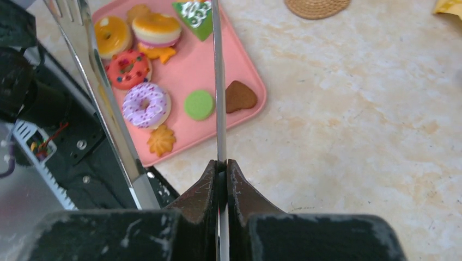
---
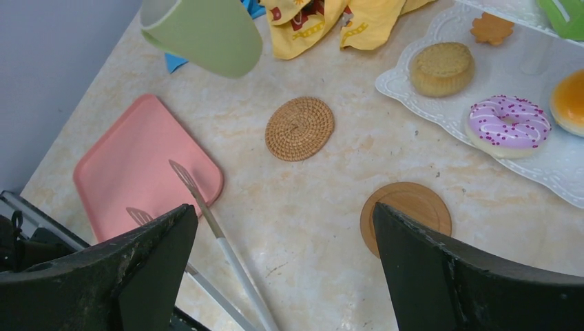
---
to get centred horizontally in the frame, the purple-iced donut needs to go left.
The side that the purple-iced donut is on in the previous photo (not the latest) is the left.
